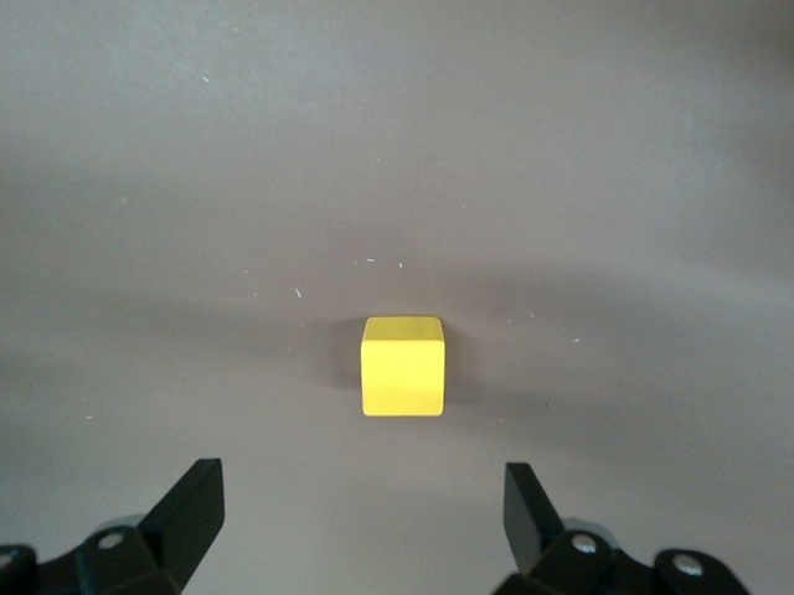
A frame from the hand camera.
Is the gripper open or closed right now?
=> Open
narrower than 10 centimeters, the yellow block at pixel x=402, y=367?
=> Yes.
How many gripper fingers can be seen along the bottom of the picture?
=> Two gripper fingers can be seen.
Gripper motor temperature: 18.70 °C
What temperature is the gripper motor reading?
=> The gripper motor is reading 18.70 °C.
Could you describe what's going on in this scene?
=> A single yellow block with rounded edges sits on a plain grey surface dotted with tiny pale specks. Two black gripper fingers reach in from the bottom corners, spread apart and not touching the block.
